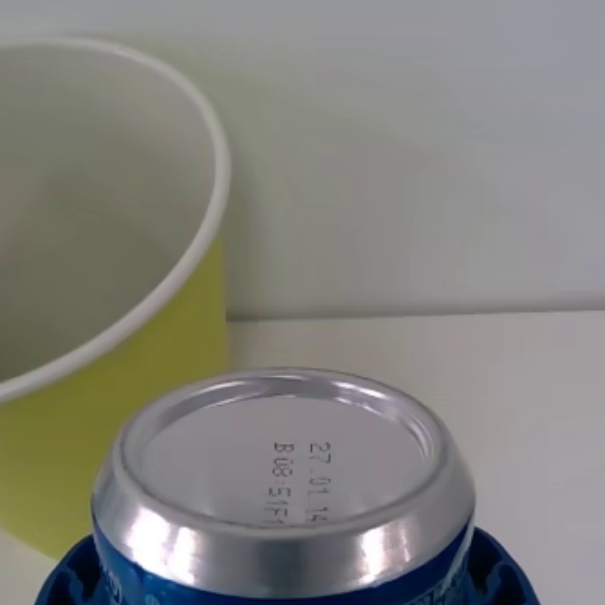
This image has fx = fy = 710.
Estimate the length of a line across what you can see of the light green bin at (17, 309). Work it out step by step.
Physical span ≈ 26.1 cm
Edge pixels: (42, 42), (42, 551)
Span in the image = 551 - 42 = 509 px
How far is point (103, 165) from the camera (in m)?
0.384
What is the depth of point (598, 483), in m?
0.425
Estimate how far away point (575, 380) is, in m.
0.470
